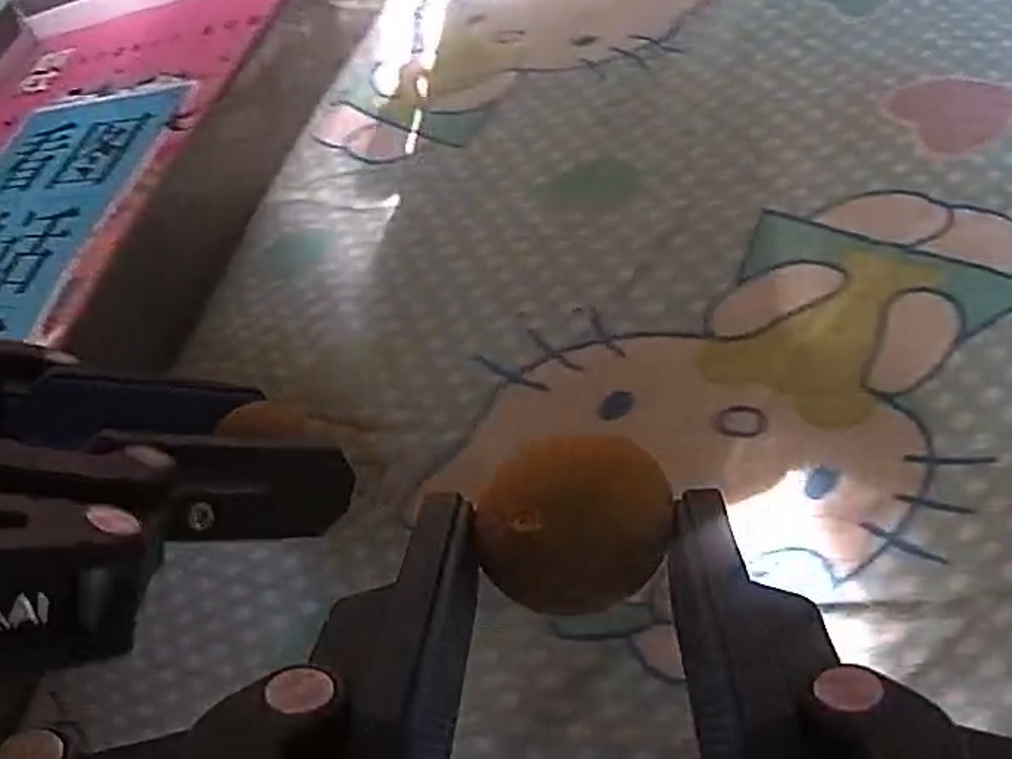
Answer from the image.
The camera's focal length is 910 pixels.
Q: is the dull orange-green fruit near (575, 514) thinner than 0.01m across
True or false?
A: false
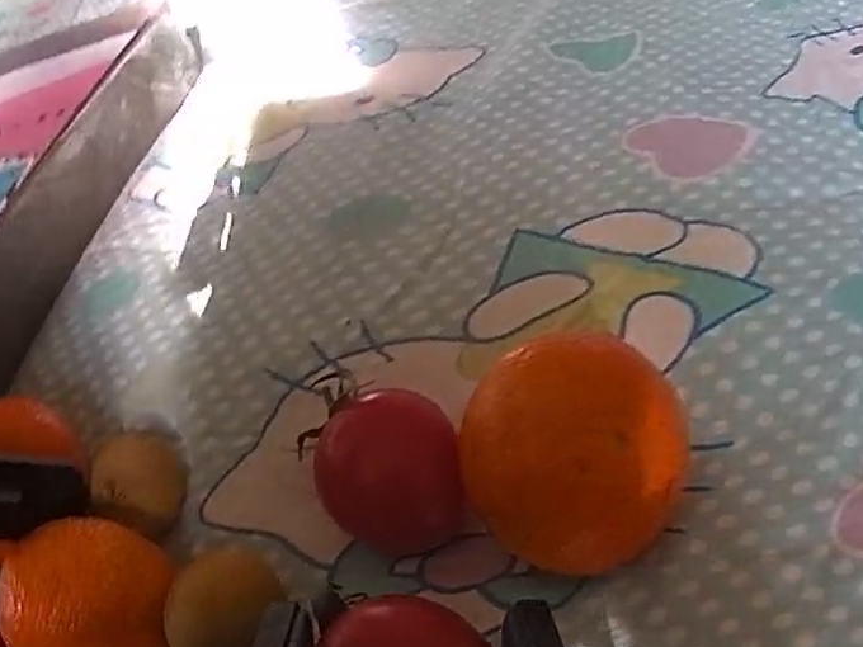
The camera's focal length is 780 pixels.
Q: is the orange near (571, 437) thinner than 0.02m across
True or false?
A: false
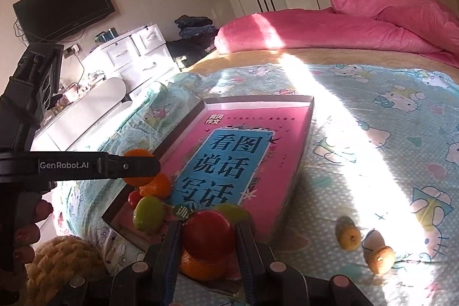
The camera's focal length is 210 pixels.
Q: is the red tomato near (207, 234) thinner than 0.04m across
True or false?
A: true
